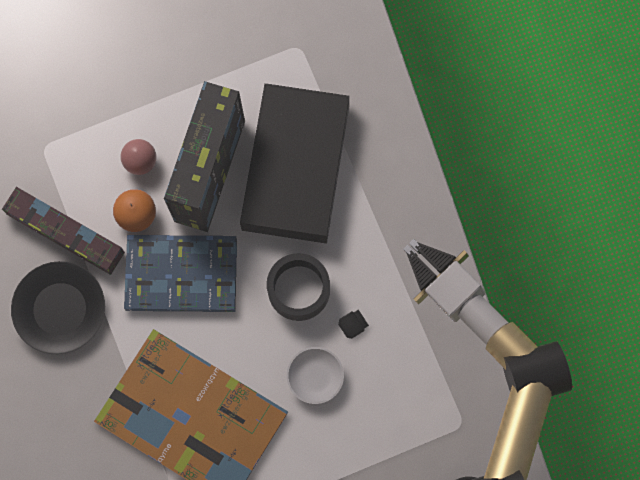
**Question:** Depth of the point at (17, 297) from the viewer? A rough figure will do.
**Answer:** The point at (17, 297) appears at a camera distance of 2.3 metres.

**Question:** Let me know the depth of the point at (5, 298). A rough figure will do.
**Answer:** From the viewpoint of this photo, the point at (5, 298) is 2.3 metres away.

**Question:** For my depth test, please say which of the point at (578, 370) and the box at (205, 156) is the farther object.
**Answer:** Looking at the point at (578, 370) and the box at (205, 156), the one further back is the point at (578, 370).

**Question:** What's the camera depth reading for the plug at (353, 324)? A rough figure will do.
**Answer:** The camera depth at the plug at (353, 324) is 2.3 metres.

